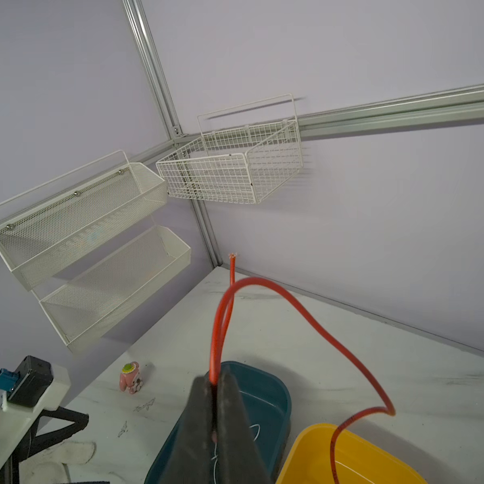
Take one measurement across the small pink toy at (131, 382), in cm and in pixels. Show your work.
Actual size ≈ 6.4 cm
Edges: (131, 363), (131, 393)
Apparent size = 393 - 363 = 30 px
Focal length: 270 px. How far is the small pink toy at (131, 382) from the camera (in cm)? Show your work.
Distance = focal length · actual size / apparent size = 270 · 6.4 / 30 = 57.6 cm
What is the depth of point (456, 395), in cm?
41.4
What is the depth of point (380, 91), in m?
0.390
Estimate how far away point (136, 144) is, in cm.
70.3
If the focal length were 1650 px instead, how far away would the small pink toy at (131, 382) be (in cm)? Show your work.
Distance = focal length · actual size / apparent size = 1650 · 6.4 / 30 = 352.0 cm
